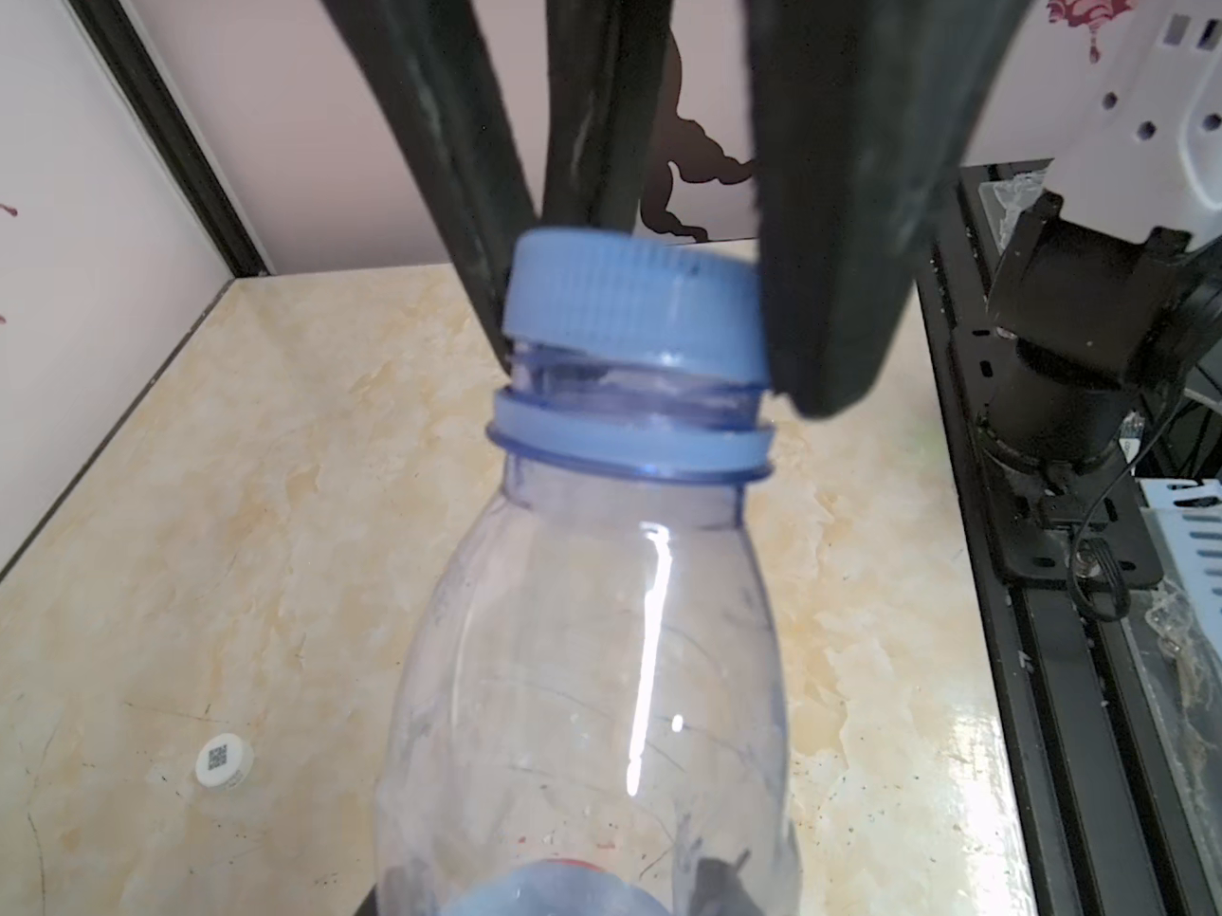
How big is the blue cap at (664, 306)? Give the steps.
True size ≈ 2.5 cm
Opposite edges: (510, 280), (760, 322)
Size in pixels = sqrt((760 - 510)^2 + (322 - 280)^2) = 254 px
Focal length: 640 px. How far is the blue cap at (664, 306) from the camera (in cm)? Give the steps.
Distance from the camera = focal length * true size / size in pixels = 640 * 2.5 / 254 = 6.3 cm
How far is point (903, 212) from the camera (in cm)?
5.1
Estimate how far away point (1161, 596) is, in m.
0.322
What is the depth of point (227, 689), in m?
0.409
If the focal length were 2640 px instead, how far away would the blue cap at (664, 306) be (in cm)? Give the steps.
Distance from the camera = focal length * true size / size in pixels = 2640 * 2.5 / 254 = 26.0 cm
